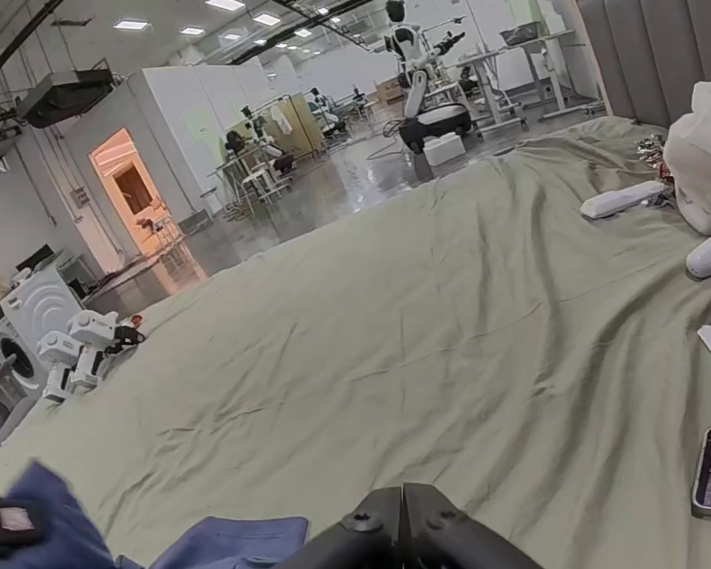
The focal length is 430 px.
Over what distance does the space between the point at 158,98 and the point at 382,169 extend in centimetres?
482.3

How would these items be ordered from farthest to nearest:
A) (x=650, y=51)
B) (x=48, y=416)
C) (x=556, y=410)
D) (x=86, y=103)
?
(x=86, y=103) → (x=48, y=416) → (x=650, y=51) → (x=556, y=410)

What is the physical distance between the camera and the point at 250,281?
1.105 meters

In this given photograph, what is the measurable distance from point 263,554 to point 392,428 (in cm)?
17.8

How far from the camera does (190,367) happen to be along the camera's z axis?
0.797m

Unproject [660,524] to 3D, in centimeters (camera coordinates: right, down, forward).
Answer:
(19.7, 15.9, 20.6)

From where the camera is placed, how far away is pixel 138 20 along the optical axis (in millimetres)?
6751

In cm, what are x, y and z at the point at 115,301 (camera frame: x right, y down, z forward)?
(-341.5, 20.9, 558.1)

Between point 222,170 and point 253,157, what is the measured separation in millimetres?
705

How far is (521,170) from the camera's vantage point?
0.918 metres

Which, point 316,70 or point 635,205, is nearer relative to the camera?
point 635,205

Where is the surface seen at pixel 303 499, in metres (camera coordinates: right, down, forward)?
(-0.055, 0.208, 0.387)

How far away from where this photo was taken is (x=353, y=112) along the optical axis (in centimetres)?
746.2

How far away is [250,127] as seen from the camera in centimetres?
717.6

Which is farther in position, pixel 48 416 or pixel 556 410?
pixel 48 416

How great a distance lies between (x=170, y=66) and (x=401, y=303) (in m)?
8.709

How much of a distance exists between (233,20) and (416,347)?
28.626ft

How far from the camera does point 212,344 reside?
0.847 metres

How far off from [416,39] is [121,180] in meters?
6.469

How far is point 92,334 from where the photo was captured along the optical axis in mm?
1046

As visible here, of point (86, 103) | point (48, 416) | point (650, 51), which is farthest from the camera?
point (86, 103)

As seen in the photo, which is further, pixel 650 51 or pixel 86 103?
pixel 86 103

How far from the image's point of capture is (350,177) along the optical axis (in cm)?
485.3
